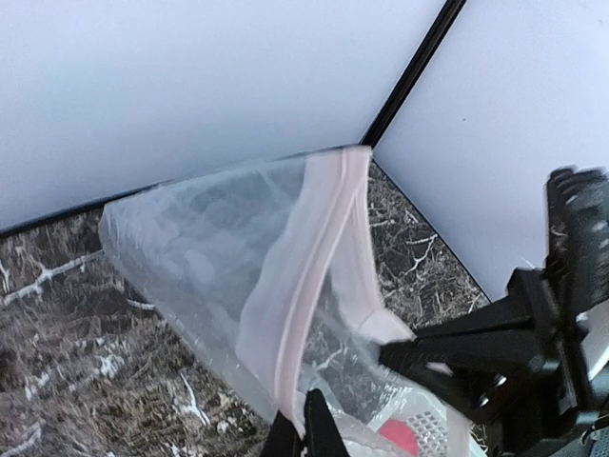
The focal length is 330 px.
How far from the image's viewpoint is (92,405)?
0.974ft

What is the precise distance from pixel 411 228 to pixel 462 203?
0.528 ft

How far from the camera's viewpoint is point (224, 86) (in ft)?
1.554

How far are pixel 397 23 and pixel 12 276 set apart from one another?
0.815 meters

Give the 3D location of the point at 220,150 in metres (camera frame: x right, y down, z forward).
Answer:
(-0.142, -0.147, 0.586)

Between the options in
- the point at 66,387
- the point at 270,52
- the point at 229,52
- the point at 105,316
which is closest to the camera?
the point at 66,387

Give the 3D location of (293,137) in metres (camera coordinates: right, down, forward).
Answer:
(-0.006, -0.198, 0.685)

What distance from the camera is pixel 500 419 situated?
0.128 m

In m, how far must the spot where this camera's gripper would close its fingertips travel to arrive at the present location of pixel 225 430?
0.325

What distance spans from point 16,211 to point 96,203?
0.140 metres

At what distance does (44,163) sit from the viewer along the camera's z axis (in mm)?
364

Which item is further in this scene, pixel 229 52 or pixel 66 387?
pixel 229 52

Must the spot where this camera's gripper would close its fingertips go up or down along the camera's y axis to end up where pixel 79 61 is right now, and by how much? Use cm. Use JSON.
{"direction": "up", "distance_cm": 25.8}

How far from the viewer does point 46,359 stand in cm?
30.2

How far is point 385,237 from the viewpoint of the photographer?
65.2 cm

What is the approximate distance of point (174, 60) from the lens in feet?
1.266

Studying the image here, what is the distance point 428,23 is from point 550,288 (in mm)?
710

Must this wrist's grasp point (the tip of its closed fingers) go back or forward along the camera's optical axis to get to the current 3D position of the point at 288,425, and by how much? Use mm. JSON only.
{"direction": "back", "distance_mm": 22}

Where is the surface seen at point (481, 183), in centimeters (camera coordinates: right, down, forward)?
(43.0, -10.8, 66.8)

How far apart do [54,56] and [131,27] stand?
101 millimetres

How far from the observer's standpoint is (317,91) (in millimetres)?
611

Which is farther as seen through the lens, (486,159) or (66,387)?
(486,159)

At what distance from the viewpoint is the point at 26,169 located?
34.8 cm

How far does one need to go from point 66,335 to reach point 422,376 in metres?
0.408

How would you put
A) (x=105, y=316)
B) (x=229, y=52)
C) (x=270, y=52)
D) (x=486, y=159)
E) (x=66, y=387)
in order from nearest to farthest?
(x=66, y=387), (x=105, y=316), (x=229, y=52), (x=270, y=52), (x=486, y=159)

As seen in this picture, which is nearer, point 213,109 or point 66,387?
point 66,387

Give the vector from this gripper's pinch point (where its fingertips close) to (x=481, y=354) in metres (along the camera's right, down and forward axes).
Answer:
(0.080, 0.002, 0.030)
